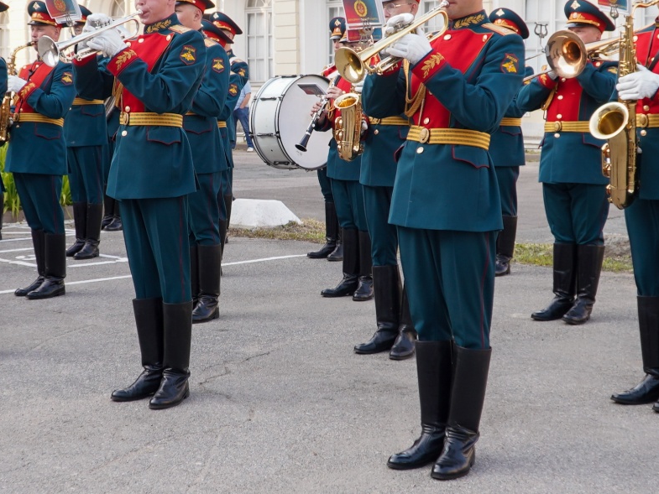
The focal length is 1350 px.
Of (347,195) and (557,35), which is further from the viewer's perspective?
(347,195)

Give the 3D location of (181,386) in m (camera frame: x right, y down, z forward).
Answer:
(-0.73, 0.69, 6.65)

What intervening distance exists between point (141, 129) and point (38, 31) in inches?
195

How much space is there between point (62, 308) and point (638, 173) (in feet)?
14.5

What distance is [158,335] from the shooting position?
6.78 metres

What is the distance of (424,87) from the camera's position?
17.9 feet

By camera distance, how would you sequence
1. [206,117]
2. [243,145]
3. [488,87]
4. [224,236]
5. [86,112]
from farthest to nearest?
[243,145]
[86,112]
[224,236]
[206,117]
[488,87]

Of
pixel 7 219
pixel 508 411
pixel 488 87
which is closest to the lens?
pixel 488 87

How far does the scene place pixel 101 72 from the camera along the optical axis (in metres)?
6.73

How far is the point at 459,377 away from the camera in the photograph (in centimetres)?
549

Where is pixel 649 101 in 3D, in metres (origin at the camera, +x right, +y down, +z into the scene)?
(1.53, -0.70, 6.63)

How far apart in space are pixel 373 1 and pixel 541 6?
15.8 metres

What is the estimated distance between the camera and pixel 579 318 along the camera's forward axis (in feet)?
29.3

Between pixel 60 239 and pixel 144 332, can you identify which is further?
pixel 60 239

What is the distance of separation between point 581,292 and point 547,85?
1.46 meters

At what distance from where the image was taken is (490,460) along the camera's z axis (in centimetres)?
567

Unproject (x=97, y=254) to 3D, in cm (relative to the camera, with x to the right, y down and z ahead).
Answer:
(-212, 7, 1222)

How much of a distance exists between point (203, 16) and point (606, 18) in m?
2.83

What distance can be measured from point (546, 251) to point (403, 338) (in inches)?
183

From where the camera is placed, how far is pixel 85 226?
12.1 metres

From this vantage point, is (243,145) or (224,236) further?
(243,145)

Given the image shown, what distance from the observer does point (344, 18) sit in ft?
33.0

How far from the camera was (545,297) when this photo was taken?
9.92 metres
